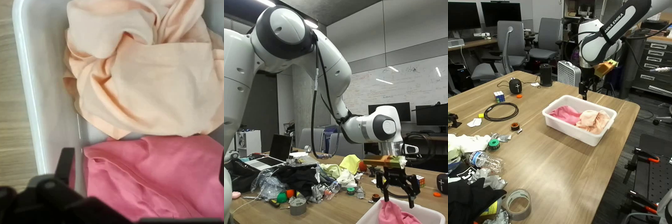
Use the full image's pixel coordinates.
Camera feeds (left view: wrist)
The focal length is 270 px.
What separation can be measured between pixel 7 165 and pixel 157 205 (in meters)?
0.221

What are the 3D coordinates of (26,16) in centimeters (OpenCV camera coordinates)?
(-7.7, -8.7, 24.6)

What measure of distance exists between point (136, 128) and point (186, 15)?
0.111 meters

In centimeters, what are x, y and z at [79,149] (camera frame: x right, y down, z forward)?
(-4.4, 5.1, 36.4)

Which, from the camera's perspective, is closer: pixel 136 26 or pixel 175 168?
pixel 136 26

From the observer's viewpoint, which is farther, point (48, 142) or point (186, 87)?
point (48, 142)

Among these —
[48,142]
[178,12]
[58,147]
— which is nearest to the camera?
[178,12]

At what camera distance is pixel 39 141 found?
273 millimetres

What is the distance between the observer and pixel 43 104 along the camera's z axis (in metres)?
0.275

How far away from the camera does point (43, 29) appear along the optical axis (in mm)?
276

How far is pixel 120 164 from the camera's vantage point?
1.097 feet

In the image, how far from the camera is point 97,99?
0.840ft

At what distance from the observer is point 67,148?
0.153 metres

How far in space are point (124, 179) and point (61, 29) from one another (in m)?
0.193

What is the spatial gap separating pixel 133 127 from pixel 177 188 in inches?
4.25

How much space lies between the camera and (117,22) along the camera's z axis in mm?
230

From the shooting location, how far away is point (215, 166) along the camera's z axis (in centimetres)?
30.2
